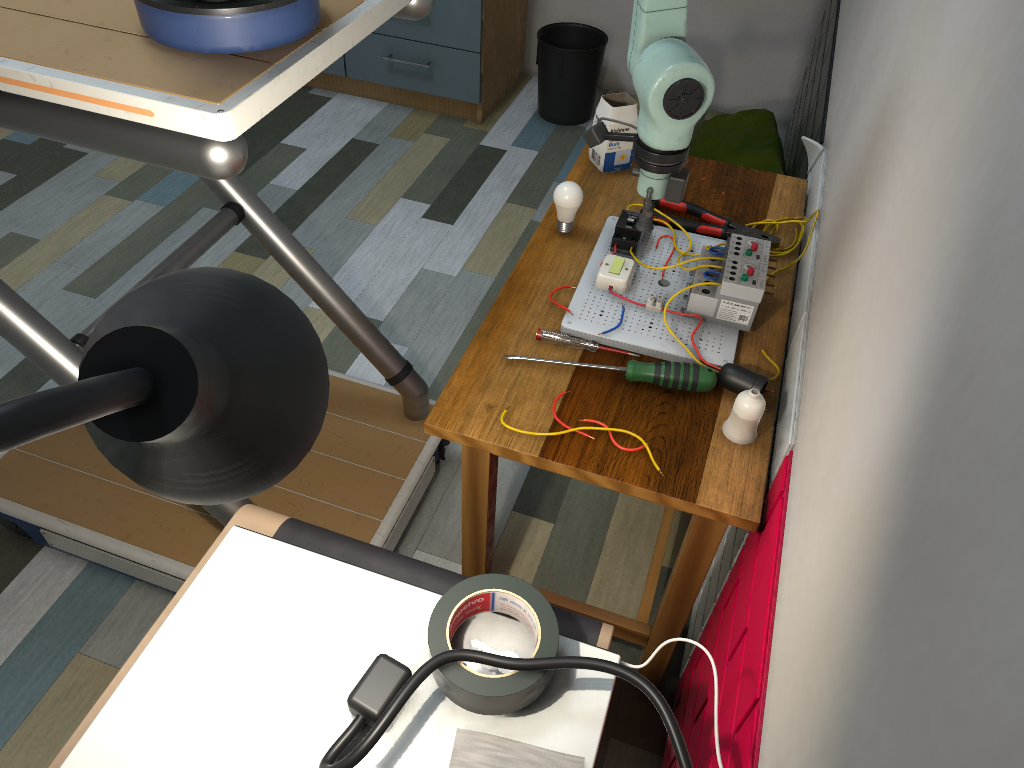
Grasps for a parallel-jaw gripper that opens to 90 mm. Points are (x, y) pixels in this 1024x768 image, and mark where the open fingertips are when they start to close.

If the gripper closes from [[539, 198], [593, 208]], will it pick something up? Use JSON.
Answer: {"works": true}

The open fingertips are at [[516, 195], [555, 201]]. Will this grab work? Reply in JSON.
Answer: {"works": false, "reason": "finger_hits_object"}

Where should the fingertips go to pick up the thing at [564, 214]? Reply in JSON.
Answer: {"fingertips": [[546, 200], [587, 207]]}

